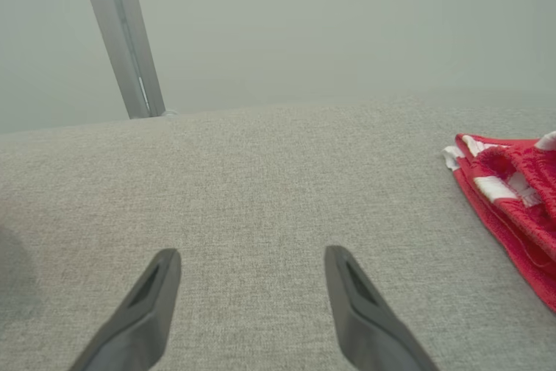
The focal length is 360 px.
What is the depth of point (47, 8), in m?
0.580
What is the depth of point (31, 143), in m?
0.355
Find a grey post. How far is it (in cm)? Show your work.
Position in the image: (122, 40)
Opposite edges: (104, 44), (146, 34)
Size in pixels = sqrt((146 - 104)^2 + (44 - 34)^2) = 43 px
Physical size ≈ 7.6 cm
Distance = focal length * physical size / size in pixels = 360 * 7.6 / 43 = 63.6 cm
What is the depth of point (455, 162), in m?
0.242
